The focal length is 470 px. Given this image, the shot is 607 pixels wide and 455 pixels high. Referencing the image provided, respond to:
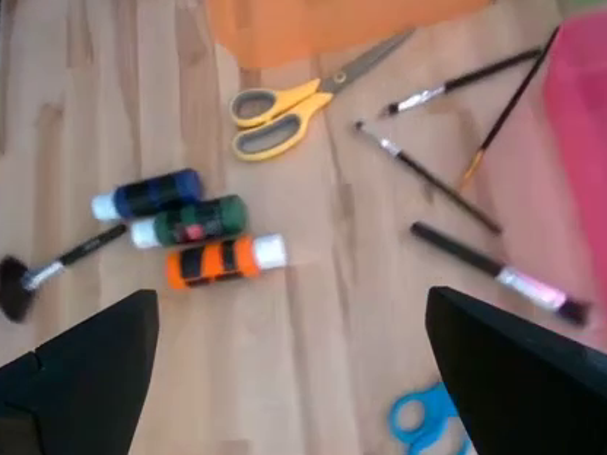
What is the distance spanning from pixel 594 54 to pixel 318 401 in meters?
0.347

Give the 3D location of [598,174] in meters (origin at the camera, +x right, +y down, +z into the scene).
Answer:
(0.198, -0.036, 0.339)

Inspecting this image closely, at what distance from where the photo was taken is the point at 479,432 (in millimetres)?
91

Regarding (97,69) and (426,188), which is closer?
(426,188)

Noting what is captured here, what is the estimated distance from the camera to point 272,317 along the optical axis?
400 millimetres

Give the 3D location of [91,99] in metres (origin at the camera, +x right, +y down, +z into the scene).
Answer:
(-0.228, -0.137, 0.492)

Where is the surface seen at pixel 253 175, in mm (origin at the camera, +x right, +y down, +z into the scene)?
(-47, -48, 437)

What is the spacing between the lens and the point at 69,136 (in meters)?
0.485

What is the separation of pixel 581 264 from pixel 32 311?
1.562ft

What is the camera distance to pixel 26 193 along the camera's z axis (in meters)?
0.475

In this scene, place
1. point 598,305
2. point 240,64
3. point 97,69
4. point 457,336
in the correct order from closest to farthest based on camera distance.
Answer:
point 457,336 < point 598,305 < point 240,64 < point 97,69

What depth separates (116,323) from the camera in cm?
8.2

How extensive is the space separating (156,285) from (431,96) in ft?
0.967

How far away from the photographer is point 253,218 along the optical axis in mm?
426

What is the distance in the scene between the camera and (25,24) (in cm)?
54.0

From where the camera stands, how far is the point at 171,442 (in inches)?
15.23

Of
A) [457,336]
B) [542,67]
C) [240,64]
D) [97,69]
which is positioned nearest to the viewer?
[457,336]

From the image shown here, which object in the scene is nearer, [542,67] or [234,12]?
[542,67]

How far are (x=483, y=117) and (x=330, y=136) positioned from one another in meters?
0.128

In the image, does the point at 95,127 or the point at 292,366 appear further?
the point at 95,127

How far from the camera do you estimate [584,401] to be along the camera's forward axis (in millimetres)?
67

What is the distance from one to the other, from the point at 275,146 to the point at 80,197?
205 millimetres

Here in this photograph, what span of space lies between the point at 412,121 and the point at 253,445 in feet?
0.990
